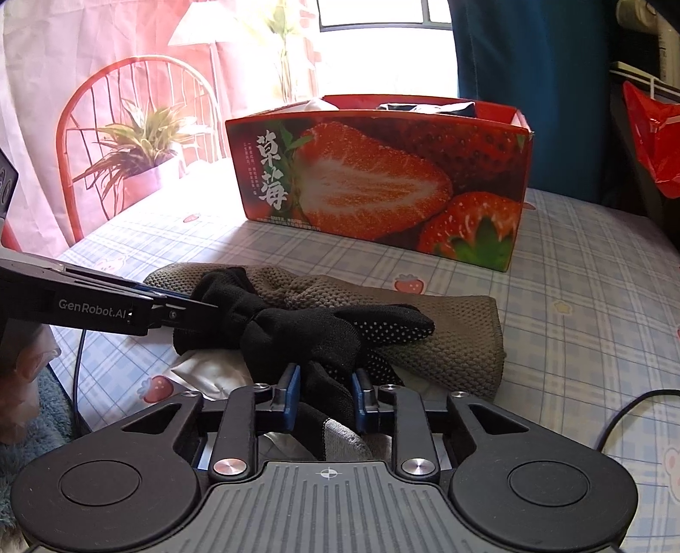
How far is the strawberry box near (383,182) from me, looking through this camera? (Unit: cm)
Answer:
27.5 cm
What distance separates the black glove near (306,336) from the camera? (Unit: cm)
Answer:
15.6 cm
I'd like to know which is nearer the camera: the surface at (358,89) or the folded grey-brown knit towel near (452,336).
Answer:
the folded grey-brown knit towel near (452,336)
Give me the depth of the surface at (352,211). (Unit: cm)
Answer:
30.8 cm
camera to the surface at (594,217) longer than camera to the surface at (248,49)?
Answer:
no
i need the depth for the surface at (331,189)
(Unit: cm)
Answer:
30.5 cm
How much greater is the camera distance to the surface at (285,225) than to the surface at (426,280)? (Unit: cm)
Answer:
10.0 cm
